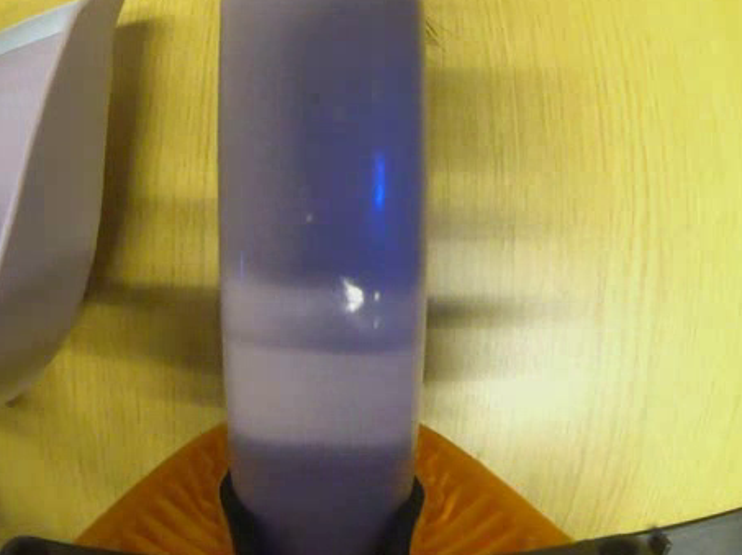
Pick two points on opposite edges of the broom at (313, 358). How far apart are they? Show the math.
Actual size ≈ 3.6 cm
Opposite edges: (223, 358), (421, 358)
Apparent size = 421 − 223 = 198 px
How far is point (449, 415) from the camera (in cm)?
15.9
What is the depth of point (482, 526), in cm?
8.5
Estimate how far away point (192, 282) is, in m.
0.175
